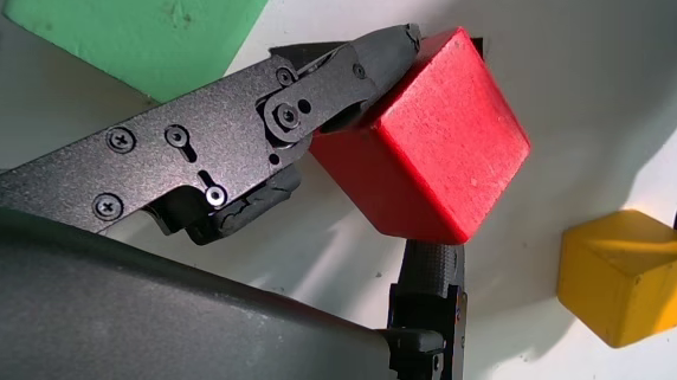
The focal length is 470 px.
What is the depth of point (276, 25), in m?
0.161
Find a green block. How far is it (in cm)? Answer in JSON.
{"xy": [158, 10], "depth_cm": 10.8}
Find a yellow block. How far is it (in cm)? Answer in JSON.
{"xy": [629, 270], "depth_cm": 21.7}
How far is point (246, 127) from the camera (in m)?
0.088
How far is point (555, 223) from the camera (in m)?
0.248
